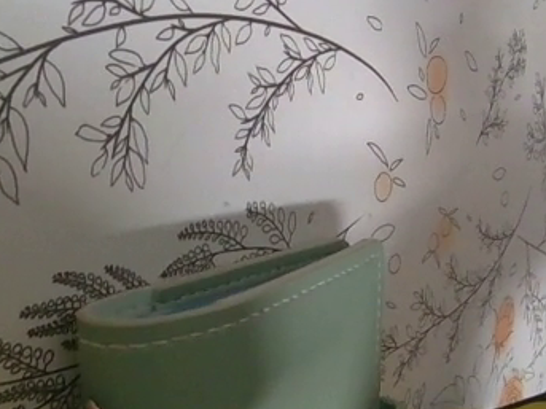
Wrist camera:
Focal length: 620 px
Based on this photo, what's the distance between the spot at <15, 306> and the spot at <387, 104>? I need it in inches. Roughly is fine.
~4 inches
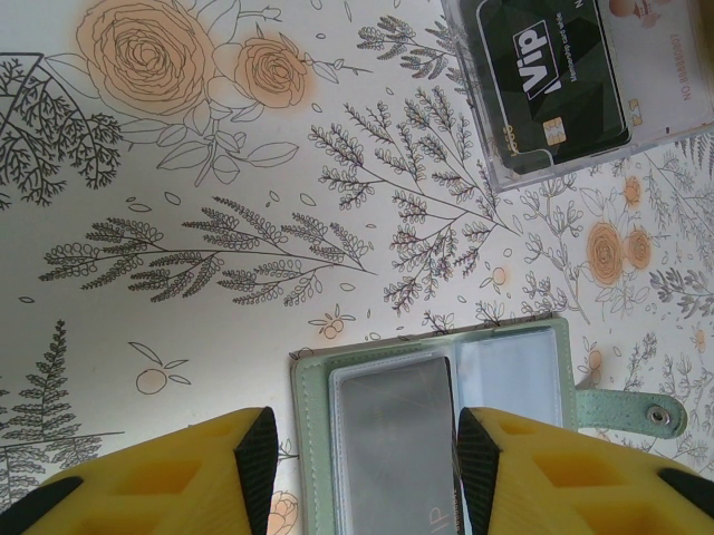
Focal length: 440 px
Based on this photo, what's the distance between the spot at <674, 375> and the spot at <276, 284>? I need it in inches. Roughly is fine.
~12 inches
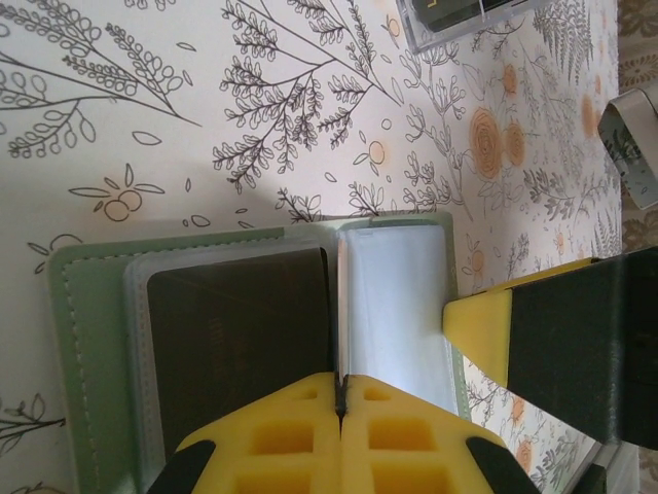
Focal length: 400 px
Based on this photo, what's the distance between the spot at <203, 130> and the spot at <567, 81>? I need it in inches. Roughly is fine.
~13 inches
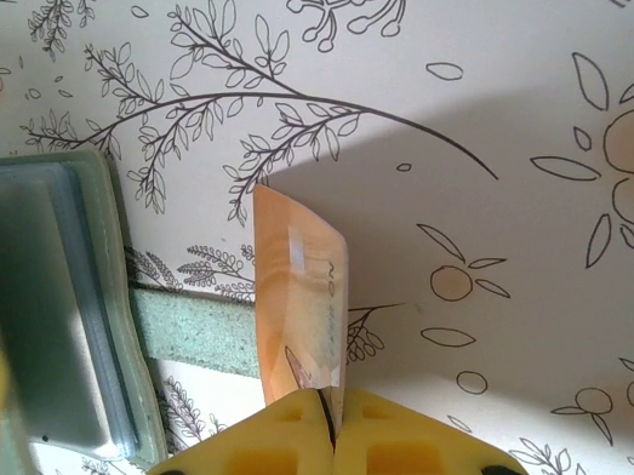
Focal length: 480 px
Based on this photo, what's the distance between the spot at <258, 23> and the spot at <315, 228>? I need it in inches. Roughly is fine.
~2 inches
